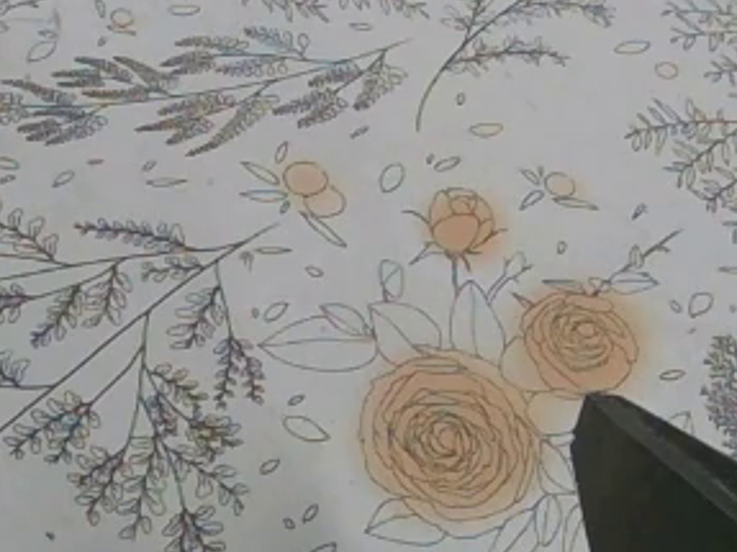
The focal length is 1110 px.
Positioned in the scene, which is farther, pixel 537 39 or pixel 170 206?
pixel 537 39

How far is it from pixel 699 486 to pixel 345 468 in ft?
0.406

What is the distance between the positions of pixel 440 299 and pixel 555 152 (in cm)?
5.6

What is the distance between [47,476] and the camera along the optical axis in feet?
0.707

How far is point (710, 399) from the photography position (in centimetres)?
25.3

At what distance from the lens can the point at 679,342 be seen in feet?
0.854

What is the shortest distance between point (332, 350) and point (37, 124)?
9.1cm

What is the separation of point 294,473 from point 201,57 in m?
0.114

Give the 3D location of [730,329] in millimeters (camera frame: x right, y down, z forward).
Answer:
(84, 13, 265)

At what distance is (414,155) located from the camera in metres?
0.276

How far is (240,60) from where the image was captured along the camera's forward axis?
11.11 inches

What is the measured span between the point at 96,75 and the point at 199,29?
0.101 ft

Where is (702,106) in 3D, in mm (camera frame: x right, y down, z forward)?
(89, -45, 302)

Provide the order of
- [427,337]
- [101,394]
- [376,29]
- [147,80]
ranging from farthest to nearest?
[376,29]
[147,80]
[427,337]
[101,394]

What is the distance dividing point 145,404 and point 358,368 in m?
0.047

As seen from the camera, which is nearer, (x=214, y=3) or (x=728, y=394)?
(x=728, y=394)

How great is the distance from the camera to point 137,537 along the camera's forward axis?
8.37 inches

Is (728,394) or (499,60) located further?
(499,60)

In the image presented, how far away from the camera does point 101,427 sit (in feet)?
0.731

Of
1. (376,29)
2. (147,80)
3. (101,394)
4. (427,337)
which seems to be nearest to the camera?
(101,394)

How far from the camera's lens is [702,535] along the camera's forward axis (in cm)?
11.1

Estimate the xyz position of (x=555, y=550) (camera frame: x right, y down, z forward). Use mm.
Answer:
(38, 56, 228)

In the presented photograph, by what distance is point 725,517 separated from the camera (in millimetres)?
105
